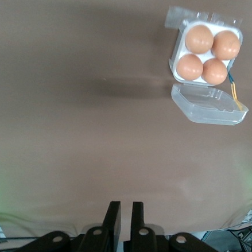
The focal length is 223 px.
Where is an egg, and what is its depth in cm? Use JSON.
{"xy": [198, 39], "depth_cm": 33.1}
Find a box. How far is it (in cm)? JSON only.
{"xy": [176, 59], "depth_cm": 36.6}
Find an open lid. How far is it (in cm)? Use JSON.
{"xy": [209, 107], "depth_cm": 31.3}
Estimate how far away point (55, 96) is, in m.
0.397
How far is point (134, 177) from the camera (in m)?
0.577
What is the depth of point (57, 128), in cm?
43.9
